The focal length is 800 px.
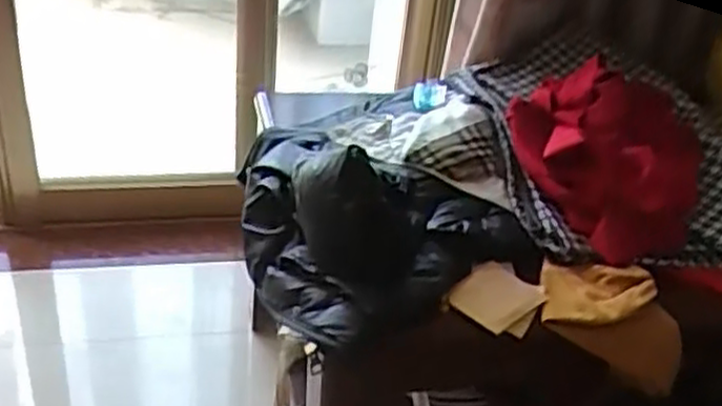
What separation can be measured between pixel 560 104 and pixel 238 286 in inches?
32.21

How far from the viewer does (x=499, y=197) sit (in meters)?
0.96

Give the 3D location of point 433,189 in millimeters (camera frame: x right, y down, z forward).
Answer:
(87, -16, 955)

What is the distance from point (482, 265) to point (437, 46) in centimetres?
61.5

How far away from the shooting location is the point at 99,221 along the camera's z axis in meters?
1.56

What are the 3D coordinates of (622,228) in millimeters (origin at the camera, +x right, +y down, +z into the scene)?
(293, 29, 894)

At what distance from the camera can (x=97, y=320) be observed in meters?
1.56

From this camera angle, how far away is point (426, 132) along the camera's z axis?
3.271ft

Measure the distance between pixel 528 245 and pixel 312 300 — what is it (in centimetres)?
26.5

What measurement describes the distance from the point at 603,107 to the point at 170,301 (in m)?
0.98

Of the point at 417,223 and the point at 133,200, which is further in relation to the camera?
the point at 133,200

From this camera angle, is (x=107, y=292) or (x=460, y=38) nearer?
(x=460, y=38)

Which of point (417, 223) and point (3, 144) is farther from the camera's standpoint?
point (3, 144)

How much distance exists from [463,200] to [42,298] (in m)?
0.97

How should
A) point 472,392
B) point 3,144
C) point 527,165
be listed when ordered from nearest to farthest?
point 527,165 < point 472,392 < point 3,144

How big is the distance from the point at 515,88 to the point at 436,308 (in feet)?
1.37

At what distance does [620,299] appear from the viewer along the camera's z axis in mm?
838

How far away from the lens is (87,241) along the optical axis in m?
1.49

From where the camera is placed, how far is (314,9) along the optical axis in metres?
1.83

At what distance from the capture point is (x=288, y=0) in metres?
1.74

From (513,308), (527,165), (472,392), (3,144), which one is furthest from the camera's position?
(3,144)

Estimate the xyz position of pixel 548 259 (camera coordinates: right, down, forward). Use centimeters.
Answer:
(20.9, 6.3, 89.5)

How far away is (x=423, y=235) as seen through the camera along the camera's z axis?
873 millimetres
